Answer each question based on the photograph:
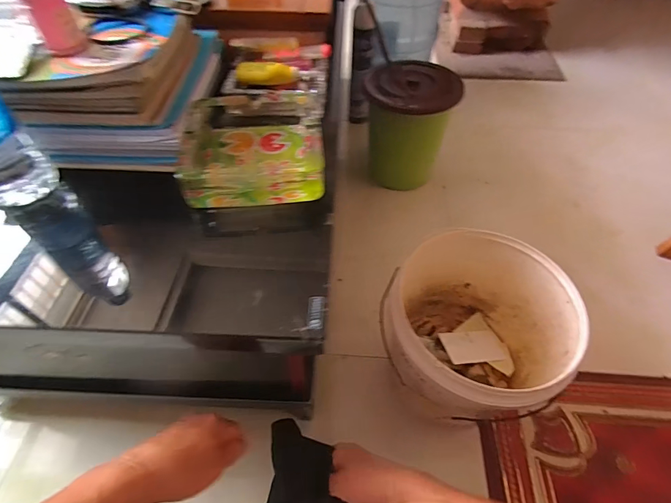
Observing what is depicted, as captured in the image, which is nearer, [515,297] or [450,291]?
[515,297]

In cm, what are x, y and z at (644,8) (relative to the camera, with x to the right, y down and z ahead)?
(130.6, -102.6, 160.1)

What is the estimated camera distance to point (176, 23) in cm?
41.0

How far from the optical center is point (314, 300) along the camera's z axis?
1.037 feet

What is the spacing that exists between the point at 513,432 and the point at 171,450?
594 millimetres

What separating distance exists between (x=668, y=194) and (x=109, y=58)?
1329 mm

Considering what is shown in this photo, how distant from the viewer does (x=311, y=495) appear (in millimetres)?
458

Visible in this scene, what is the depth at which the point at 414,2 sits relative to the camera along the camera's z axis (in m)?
1.05

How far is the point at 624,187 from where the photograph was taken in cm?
104.9

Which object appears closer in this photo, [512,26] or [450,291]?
[450,291]

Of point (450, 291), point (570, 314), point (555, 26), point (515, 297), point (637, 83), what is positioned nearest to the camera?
point (570, 314)

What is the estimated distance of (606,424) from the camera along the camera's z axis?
0.67 m

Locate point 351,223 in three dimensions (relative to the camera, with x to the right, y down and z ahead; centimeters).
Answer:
(4.4, -7.8, 105.7)

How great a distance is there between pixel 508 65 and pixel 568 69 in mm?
204

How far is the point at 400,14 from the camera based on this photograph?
107.4 cm

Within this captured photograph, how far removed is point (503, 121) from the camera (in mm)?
1163

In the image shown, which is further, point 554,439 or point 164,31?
point 554,439

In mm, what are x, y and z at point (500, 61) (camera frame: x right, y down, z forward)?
(573, -660, 1315)

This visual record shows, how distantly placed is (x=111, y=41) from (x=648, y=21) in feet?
7.03

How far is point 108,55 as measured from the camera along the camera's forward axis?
0.36 meters

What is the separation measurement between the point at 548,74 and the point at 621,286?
814 mm

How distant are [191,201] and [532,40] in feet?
4.93

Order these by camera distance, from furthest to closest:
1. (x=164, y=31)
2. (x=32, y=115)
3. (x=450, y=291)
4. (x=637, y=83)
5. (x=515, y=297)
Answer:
1. (x=637, y=83)
2. (x=450, y=291)
3. (x=515, y=297)
4. (x=164, y=31)
5. (x=32, y=115)
